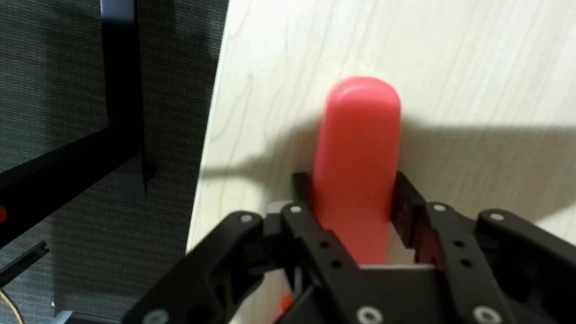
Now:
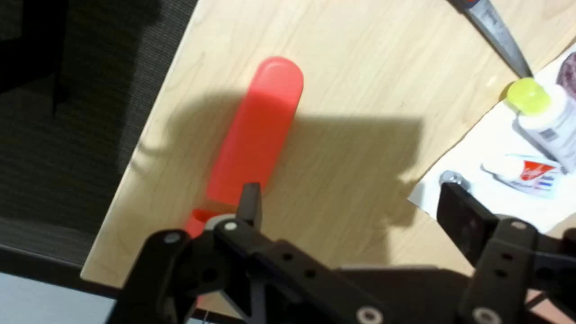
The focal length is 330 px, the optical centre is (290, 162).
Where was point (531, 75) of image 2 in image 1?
out of view
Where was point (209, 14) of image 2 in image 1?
[246, 17]
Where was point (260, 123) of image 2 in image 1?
[352, 154]
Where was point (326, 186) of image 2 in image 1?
hidden
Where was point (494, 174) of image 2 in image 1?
out of view
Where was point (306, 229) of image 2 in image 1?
hidden
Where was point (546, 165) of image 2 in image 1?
out of view
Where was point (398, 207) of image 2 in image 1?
out of view
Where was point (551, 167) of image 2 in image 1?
out of view
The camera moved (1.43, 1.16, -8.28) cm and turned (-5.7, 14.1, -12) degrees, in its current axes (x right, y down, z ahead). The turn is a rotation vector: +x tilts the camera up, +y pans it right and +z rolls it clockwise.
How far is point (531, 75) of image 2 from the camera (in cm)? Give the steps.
Same point in image 1: out of view, so can't triangulate
Depth by eye ≈ 26.7 cm
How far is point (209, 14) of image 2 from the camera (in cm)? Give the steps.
Same point in image 1: (246, 17)
Lens distortion: small
With the camera's turn undone = (246, 17) rotated by (5.7, -14.1, 12) degrees = (194, -49)
Disparity in y = -49 - 14 = -63 px
Pixels from centre = -49 - 162 = -211 px
Depth = (focal length × move down - pixels from centre × move ahead) / disparity = (330 × 1.16 - (-211) × (-8.28)) / (-63) = (382.8 - 1747.08) / (-63) = -1364.28 / (-63) = 21.7 cm
